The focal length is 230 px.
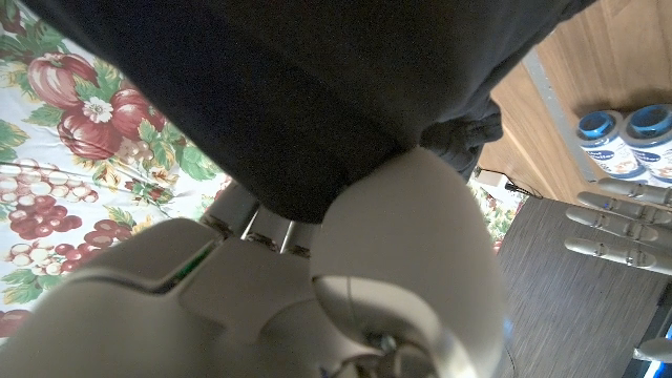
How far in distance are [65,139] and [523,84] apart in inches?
26.70

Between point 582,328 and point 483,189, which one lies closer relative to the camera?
point 483,189

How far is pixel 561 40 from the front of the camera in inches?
10.82

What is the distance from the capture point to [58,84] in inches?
12.16

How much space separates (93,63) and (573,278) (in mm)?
2275

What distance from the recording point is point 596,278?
139.1 centimetres

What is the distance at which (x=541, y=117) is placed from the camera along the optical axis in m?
0.413

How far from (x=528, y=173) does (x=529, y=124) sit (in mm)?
273

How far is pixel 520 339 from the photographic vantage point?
1553 millimetres

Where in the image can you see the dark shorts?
(314, 95)

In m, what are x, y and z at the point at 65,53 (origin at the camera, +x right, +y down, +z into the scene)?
(-0.350, -0.173, 0.306)

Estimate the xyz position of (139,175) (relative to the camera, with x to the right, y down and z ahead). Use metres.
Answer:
(-0.307, -0.028, 0.372)

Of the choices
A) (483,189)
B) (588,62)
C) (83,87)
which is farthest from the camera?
(483,189)

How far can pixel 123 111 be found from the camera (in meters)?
0.351

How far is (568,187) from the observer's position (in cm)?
61.3

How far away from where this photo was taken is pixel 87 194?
352 millimetres

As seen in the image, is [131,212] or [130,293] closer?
[130,293]

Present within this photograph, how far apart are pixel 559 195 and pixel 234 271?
93.2cm
